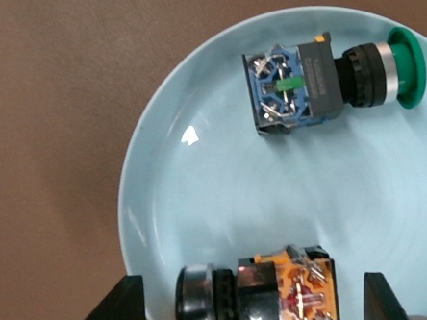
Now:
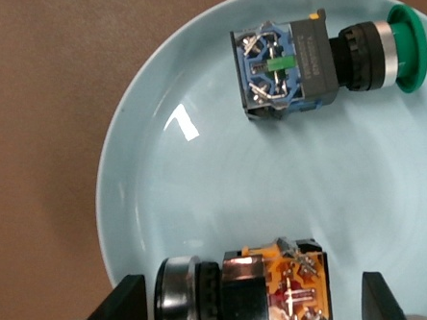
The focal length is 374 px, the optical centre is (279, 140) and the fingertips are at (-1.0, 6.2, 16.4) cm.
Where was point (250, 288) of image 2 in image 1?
[264, 293]
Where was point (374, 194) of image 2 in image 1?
[376, 203]
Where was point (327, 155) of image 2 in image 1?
[332, 166]
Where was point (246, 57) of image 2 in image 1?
[257, 78]
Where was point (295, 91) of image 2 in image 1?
[303, 110]
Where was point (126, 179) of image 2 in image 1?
[144, 192]
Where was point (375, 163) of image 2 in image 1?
[377, 174]
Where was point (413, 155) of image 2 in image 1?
[412, 165]
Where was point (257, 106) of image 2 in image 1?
[268, 124]
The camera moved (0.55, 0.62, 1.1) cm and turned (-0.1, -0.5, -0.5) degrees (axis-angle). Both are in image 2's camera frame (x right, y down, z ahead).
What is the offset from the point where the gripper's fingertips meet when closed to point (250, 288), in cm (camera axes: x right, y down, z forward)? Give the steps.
In image 1: (264, 293)
Lens distortion: small
Corrected for the turn = (264, 293) rotated by (0.1, 0.5, 0.5) degrees = (266, 292)
Disparity in x = 266 - 250 = 16 px
Pixels from centre = 266 - 279 = -13 px
Depth = (focal length × move right - pixels from centre × move ahead) / disparity = (374 × 0.55 - (-13) × 1.1) / 16 = (205.7 - (-14.3)) / 16 = 220 / 16 = 13.8 cm
Right of the camera = (x - centre x) × depth / focal length = (250 - 279) × 13.8 / 374 = -1.1 cm
Down from the camera = (y - centre y) × depth / focal length = (288 - 140) × 13.8 / 374 = 5.5 cm
Offset = (right, down, depth) - fingertips = (-1.1, 5.5, 13.8) - (-1.0, 6.2, 16.4) = (-0.1, -0.7, -2.6) cm
Between the fingers? maybe
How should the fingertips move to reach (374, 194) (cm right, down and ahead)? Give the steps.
In image 1: (376, 203)
Lens distortion: small
Corrected for the turn = (376, 203) rotated by (0.1, 0.5, 0.5) degrees = (379, 203)
Disparity in y = 203 - 194 = 9 px, too small to triangulate
Depth by eye ≈ 17.5 cm
Right of the camera = (x - centre x) × depth / focal length = (374 - 279) × 17.5 / 374 = 4.4 cm
Down from the camera = (y - centre y) × depth / focal length = (194 - 140) × 17.5 / 374 = 2.5 cm
Offset = (right, down, depth) - fingertips = (4.4, 2.5, 17.5) - (-1.0, 6.2, 16.4) = (5.4, -3.7, 1.1) cm
Between the fingers? no
